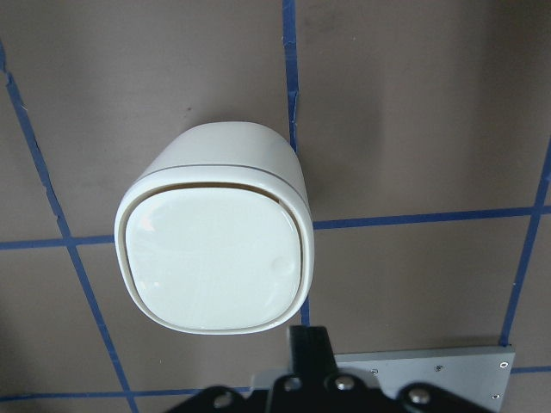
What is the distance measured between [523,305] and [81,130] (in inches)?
19.80

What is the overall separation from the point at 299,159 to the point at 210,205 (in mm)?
148

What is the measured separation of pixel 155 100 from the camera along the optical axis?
0.347 metres

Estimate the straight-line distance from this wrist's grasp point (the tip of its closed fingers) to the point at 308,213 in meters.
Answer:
0.113

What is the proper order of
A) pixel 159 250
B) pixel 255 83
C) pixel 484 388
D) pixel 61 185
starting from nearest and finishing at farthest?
pixel 159 250
pixel 255 83
pixel 61 185
pixel 484 388

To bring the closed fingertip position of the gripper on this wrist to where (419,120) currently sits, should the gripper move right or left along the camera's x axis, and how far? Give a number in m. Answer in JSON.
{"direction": "right", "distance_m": 0.113}

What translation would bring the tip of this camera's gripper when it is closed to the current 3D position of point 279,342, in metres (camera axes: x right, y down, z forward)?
(-0.012, 0.108, 0.324)

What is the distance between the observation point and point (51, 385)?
52.3 centimetres

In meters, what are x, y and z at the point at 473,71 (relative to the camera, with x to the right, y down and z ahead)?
(0.162, -0.111, 0.334)

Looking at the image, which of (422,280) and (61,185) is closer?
(61,185)

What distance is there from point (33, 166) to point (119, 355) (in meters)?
0.257

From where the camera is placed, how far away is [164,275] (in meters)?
0.266

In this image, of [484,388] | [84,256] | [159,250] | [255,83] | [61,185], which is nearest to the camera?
[159,250]

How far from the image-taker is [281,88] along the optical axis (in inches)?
13.44

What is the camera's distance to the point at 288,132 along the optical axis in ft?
1.180

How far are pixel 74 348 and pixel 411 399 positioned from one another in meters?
0.498

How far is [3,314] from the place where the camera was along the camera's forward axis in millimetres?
465

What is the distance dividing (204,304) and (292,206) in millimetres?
96

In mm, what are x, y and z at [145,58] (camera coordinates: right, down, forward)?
(-112, -121, 330)

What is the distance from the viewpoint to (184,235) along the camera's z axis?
9.90 inches

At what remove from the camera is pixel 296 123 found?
1.169 ft

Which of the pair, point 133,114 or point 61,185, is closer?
point 133,114

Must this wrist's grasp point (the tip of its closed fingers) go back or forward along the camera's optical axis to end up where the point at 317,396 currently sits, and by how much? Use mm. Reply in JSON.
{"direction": "back", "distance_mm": 51}

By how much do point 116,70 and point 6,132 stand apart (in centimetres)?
12.4

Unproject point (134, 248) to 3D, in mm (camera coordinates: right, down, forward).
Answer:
(-94, 29, 257)

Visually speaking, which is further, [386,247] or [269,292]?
[386,247]

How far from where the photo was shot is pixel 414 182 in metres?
0.383
